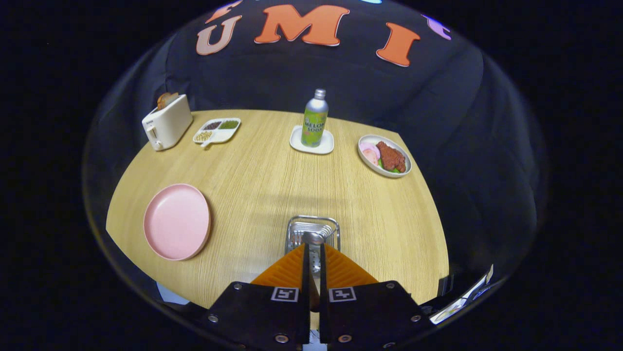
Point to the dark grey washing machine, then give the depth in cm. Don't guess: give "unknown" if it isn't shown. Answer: unknown
What distance separates point [233, 165] from the camera (cm)? No need to be exact. Answer: 39 cm
How far would I have to move to get from point [221, 137] to the divided snack tray near [217, 130] in a straight line (cm)? No need to be exact. Don't guess: give "unknown" if it isn't shown. Answer: 6 cm
From the camera, how far is the white coaster (cm)? No need to be exact. Don't guess: give "unknown" if it isn't shown. Answer: 48 cm
Please report the distance between the lens and the green soda bottle. Give it in cm. No need to be exact. Don't guess: give "unknown" if it isn't shown. Answer: 39 cm
